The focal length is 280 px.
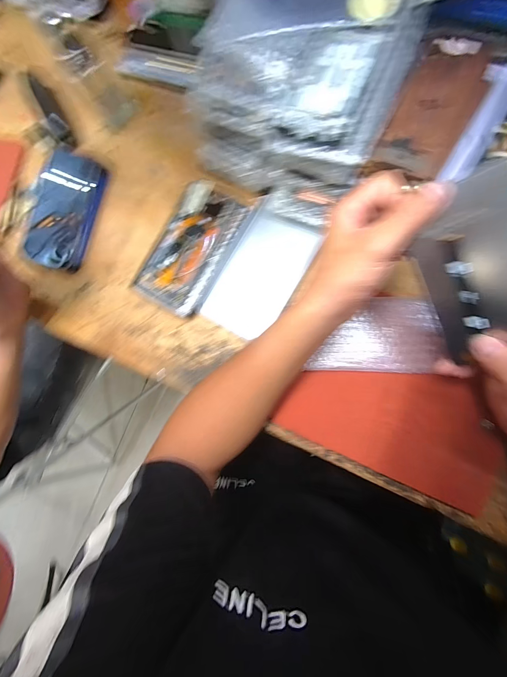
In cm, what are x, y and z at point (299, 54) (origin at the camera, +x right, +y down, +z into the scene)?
(4.0, -24.8, 24.5)

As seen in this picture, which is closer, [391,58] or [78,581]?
[78,581]

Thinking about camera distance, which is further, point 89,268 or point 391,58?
point 89,268

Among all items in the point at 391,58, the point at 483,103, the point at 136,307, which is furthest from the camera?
the point at 136,307

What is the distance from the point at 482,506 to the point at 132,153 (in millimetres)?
645

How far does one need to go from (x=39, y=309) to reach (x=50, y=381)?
231mm

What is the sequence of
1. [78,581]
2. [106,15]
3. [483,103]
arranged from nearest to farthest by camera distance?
[78,581]
[483,103]
[106,15]

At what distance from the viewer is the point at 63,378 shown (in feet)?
1.99

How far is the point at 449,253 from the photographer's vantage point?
0.22 m

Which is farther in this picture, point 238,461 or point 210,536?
point 238,461

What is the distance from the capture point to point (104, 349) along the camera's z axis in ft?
1.29

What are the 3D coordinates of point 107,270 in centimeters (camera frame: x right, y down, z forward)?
(-21.2, -9.9, 40.9)

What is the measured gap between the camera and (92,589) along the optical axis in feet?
0.61

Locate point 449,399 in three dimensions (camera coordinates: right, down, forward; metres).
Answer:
(0.226, 0.070, 0.323)

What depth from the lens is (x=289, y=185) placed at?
0.33 m

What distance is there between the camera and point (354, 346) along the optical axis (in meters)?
0.34

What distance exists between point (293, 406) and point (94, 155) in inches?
18.35

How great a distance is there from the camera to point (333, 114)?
0.827ft

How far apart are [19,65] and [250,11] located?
44.6cm

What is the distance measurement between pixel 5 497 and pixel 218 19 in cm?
85.7

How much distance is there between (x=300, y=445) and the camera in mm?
346

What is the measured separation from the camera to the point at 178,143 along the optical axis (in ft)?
1.37

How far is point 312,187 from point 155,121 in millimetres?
283
